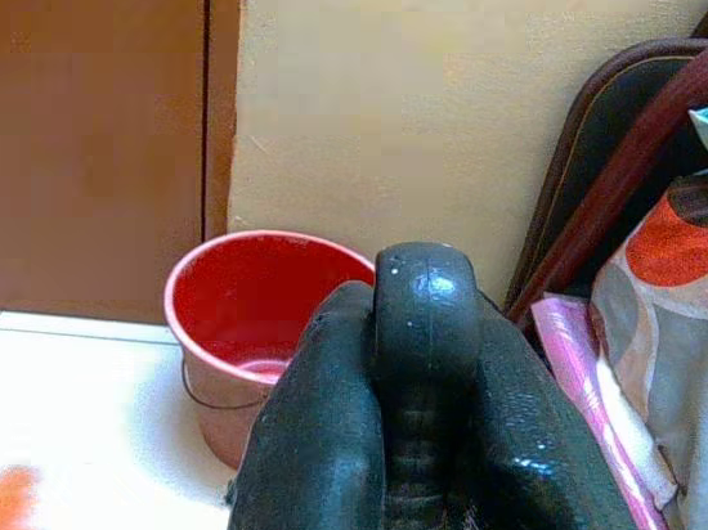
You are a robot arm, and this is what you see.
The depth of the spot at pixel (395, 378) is 64 mm.
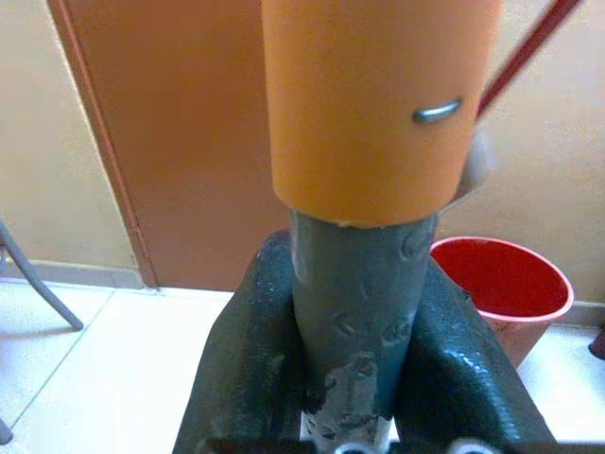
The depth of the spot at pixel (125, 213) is 1033 mm.
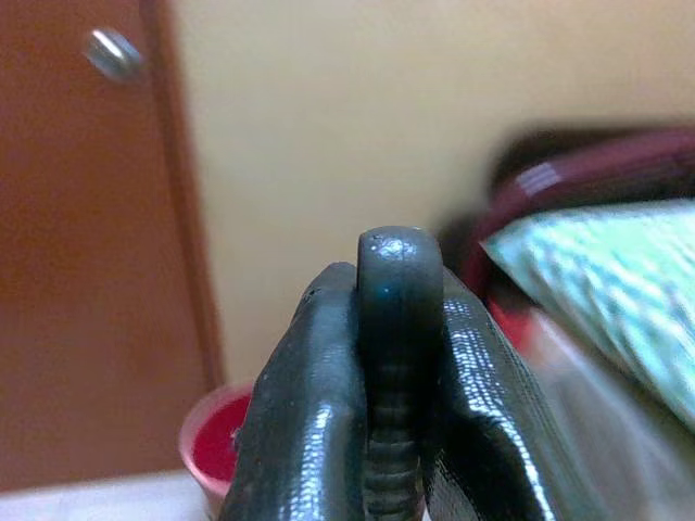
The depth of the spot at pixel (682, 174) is 797 mm.
